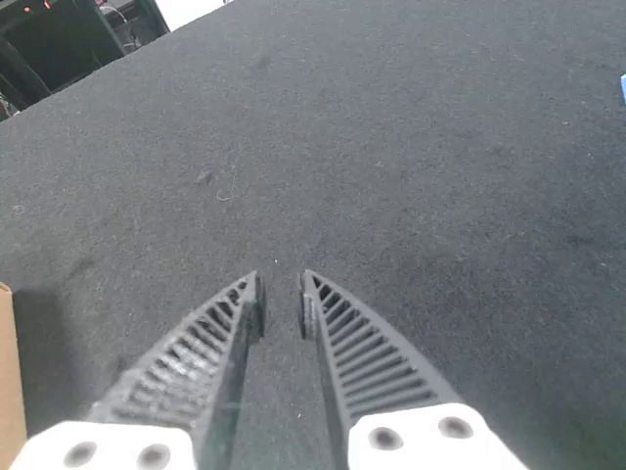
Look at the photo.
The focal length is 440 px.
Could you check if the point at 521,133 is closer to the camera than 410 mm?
Yes

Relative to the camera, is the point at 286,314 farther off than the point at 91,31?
No

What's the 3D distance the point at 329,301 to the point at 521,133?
About 175 mm

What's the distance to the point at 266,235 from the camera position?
About 245 mm

